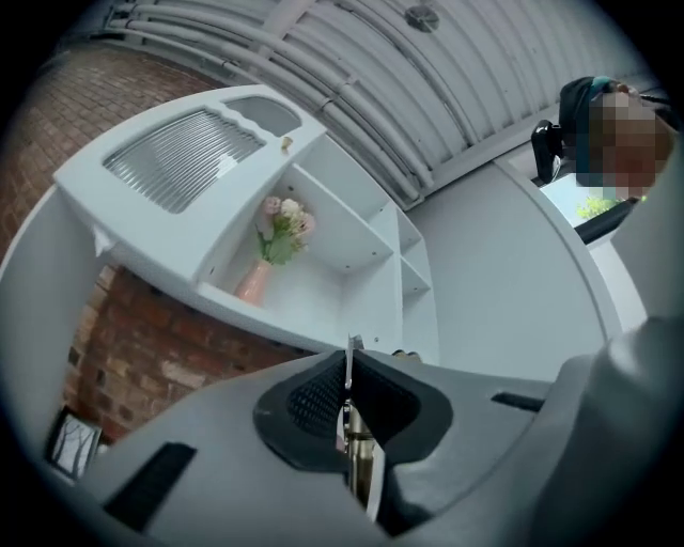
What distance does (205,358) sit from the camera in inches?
12.34

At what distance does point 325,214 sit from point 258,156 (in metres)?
0.219

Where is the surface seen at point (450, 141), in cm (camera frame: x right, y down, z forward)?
(97.2, -118.6, 106.2)

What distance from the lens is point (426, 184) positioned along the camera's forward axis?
43.57 inches

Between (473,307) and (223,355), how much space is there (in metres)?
1.145

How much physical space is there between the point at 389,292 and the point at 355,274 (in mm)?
191

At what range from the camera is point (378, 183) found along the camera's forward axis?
122.3 cm

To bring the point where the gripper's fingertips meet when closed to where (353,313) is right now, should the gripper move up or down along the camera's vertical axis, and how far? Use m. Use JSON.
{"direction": "down", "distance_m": 0.082}

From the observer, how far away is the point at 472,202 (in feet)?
3.429

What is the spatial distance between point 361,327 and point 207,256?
1.346 ft

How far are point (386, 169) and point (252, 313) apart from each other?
4.291 feet

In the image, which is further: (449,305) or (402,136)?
(402,136)

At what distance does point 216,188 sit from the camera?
17.1cm

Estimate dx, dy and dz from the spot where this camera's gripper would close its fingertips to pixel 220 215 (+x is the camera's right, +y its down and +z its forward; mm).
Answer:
(-162, -125, 58)

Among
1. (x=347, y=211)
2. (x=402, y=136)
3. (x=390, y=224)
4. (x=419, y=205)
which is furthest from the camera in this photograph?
(x=419, y=205)

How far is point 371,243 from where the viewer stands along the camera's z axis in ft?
1.598

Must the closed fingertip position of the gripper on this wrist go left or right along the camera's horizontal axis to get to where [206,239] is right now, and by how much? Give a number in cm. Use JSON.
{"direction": "left", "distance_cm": 16.4}

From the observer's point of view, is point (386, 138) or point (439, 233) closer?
point (386, 138)

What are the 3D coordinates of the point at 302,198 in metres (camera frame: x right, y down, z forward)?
(-0.102, -0.188, 0.383)

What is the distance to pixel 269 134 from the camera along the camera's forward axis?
271 mm

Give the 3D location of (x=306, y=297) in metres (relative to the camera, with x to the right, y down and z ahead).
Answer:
(-0.119, 0.082, 0.506)

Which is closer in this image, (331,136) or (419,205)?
(331,136)

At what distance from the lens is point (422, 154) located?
125.2 centimetres

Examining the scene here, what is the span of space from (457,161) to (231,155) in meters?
1.760

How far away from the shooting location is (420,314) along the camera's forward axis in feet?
2.041

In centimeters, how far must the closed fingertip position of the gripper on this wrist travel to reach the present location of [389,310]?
32.8

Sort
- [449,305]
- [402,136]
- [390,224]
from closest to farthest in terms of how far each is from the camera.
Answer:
1. [390,224]
2. [449,305]
3. [402,136]
